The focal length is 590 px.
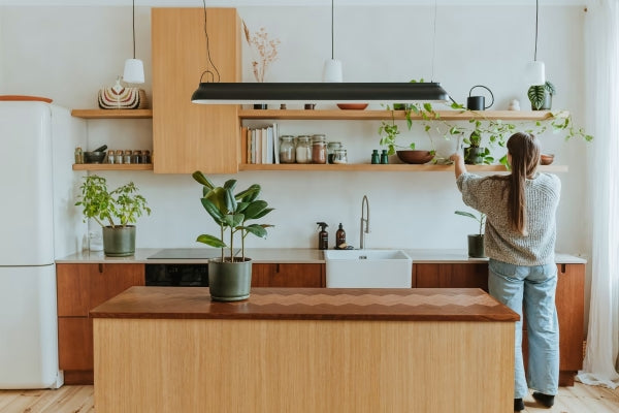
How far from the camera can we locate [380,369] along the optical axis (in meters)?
2.47

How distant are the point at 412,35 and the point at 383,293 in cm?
242

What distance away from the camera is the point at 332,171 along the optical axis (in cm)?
458

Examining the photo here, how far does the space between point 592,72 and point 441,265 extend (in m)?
1.86

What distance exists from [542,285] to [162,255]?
2.51m

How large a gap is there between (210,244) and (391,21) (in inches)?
108

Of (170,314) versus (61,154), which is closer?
(170,314)

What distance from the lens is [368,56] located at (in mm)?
4508

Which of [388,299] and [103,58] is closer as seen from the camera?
[388,299]

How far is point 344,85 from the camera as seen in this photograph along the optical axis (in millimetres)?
2783

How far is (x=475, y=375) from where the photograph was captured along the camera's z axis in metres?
2.45

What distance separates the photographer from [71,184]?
4.29 metres

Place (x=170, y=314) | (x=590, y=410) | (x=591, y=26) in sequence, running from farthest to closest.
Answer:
(x=591, y=26)
(x=590, y=410)
(x=170, y=314)

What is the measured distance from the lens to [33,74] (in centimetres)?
452

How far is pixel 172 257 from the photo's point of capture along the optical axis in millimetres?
4051

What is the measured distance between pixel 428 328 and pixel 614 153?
2.43 m

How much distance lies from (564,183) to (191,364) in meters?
3.32

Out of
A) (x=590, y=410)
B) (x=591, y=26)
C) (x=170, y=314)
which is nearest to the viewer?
(x=170, y=314)

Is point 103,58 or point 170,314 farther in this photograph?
point 103,58

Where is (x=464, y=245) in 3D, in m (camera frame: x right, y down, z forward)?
(1.21, 0.30, 4.58)

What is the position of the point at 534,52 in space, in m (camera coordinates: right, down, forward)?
(1.72, -1.18, 4.49)

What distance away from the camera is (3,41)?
4500 mm

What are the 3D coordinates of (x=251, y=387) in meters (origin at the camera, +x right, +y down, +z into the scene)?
(-0.24, 0.76, 2.47)
